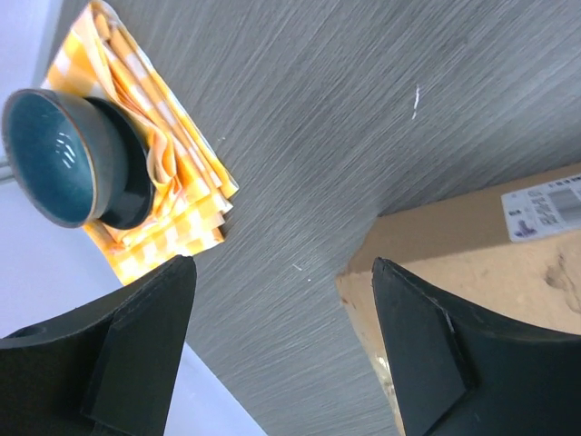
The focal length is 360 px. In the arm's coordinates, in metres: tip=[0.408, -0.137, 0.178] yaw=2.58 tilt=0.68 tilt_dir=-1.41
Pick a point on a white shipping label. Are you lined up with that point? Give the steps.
White shipping label: pixel (541, 211)
Where the gripper would land if lowered straight down: (381, 174)
Gap right in the image ≈ 0.099 m
Gap up in the image ≈ 0.010 m, after correcting for the viewing angle (in raw pixels, the point is below the landing spot)
Image right, in the arm's axes = (cos(yaw), sin(yaw)) = (cos(2.58), sin(2.58)) = (-0.846, 0.533)
Image up, in the arm's axes = (-sin(yaw), cos(yaw)) = (-0.533, -0.846)
Move = gap right × image right + gap up × image up = 0.099 × (-0.846, 0.533) + 0.010 × (-0.533, -0.846) = (-0.089, 0.044) m
New position = tip + move = (0.408, -0.137) + (-0.089, 0.044) = (0.319, -0.093) m
Distance to move = √((-0.089)² + 0.044²) = 0.099 m
Lined up (within 0.02 m)? 0.099 ≥ 0.02, so no
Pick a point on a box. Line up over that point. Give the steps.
Box: pixel (499, 245)
Where the gripper would land if lowered straight down: (381, 174)
Gap right in the image ≈ 0.081 m
Gap up in the image ≈ 0.000 m
Image right, in the arm's axes = (cos(yaw), sin(yaw)) = (cos(2.58), sin(2.58)) = (-0.846, 0.533)
Image up, in the arm's axes = (-sin(yaw), cos(yaw)) = (-0.533, -0.846)
Move = gap right × image right + gap up × image up = 0.081 × (-0.846, 0.533) + 0.000 × (-0.533, -0.846) = (-0.069, 0.043) m
New position = tip + move = (0.408, -0.137) + (-0.069, 0.043) = (0.339, -0.094) m
Distance to move = √((-0.069)² + 0.043²) = 0.081 m
Lined up to begin with (within 0.02 m)? 0.081 ≥ 0.02, so no
